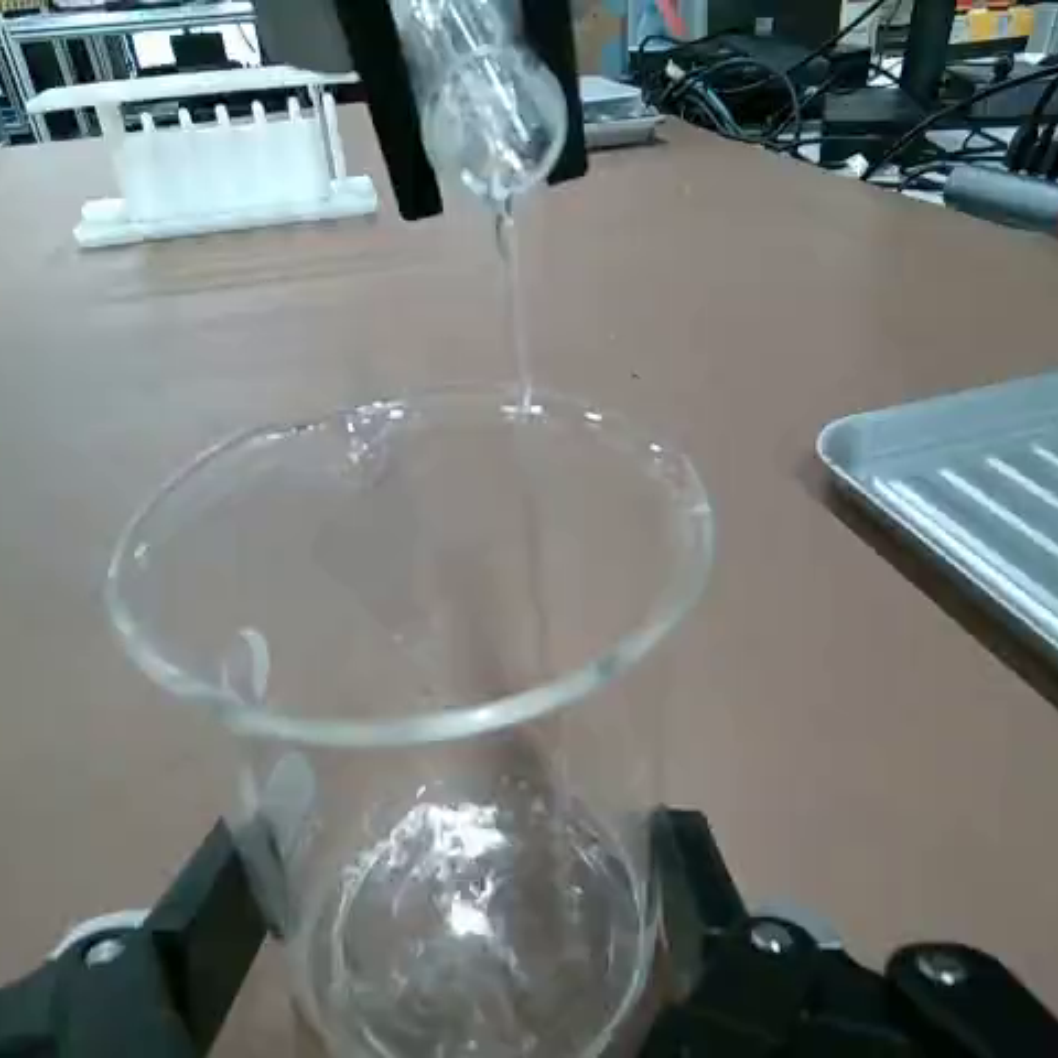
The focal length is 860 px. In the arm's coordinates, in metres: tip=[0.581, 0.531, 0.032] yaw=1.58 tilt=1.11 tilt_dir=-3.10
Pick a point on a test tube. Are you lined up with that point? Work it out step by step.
Test tube: at (481, 100)
Spot straight below the gripper: (479, 900)
Gap right in the image ≈ 0.009 m
Gap up in the image ≈ 0.078 m
Image right, in the arm's axes = (cos(yaw), sin(yaw)) = (cos(1.58), sin(1.58)) = (-0.009, 1.000)
Image up, in the arm's axes = (-sin(yaw), cos(yaw)) = (-1.000, -0.009)
Move = gap right × image right + gap up × image up = 0.009 × (-0.009, 1.000) + 0.078 × (-1.000, -0.009) = (-0.078, 0.008) m
Goal = tip + move = (0.581, 0.531) + (-0.078, 0.008) = (0.503, 0.539) m
Distance to move = √((-0.078)² + 0.008²) = 0.078 m
Lined up (within 0.02 m)? 0.078 ≥ 0.02, so no
